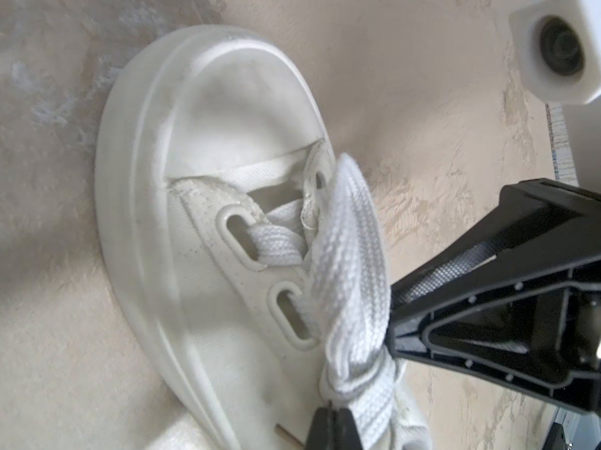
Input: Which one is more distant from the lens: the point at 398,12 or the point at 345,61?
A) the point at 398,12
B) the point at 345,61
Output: A
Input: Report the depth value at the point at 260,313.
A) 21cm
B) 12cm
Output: B
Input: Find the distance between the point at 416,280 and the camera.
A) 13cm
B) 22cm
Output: A
